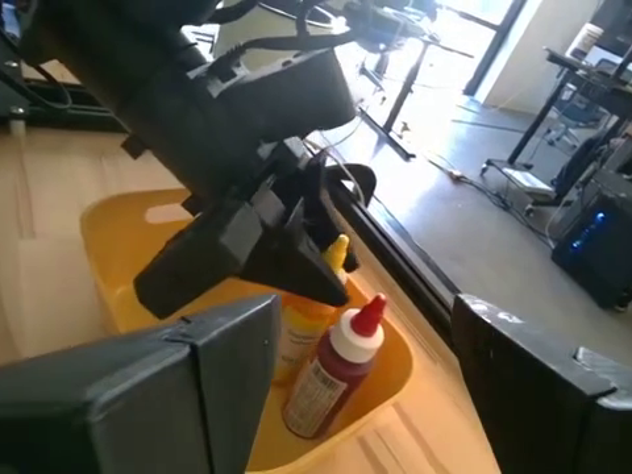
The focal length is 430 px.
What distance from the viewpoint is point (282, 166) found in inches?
9.25

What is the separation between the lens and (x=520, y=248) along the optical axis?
2.58m

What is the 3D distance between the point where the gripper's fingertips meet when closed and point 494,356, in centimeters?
3.4

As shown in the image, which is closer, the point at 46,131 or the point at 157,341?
the point at 157,341

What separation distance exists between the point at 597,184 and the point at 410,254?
255.9 centimetres

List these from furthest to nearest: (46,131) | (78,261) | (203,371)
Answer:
1. (46,131)
2. (78,261)
3. (203,371)

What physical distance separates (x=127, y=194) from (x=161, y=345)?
9.59 inches

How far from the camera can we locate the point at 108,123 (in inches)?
18.71

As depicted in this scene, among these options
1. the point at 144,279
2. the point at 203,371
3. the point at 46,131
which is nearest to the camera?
the point at 203,371

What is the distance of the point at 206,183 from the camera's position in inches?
8.36

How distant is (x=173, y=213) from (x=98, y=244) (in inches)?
2.20

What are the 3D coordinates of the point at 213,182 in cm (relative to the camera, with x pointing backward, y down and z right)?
(-21.1, -2.7, -5.0)

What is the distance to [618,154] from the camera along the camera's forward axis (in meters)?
2.58

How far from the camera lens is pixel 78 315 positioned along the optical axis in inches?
11.63

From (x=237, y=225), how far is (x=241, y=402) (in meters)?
0.10

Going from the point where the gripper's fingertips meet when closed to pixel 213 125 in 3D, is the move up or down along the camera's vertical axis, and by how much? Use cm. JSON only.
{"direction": "up", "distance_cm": 7.1}

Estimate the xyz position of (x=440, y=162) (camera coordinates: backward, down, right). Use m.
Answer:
(-3.193, -0.564, 0.944)

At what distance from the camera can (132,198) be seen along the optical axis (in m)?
0.28

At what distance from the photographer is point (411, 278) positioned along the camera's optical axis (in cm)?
43.5

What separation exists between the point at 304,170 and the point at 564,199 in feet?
10.79

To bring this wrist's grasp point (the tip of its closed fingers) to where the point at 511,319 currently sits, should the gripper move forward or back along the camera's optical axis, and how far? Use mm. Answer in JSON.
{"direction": "back", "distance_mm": 23}

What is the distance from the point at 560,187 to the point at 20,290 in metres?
3.37

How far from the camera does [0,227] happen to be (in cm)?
33.0

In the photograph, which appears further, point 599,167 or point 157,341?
point 599,167

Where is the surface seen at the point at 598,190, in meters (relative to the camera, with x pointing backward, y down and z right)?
(-2.422, -0.275, 1.659)

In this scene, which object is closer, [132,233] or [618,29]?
[132,233]

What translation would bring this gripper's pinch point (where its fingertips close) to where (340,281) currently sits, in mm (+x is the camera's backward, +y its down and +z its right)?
(-135, 7, -1)
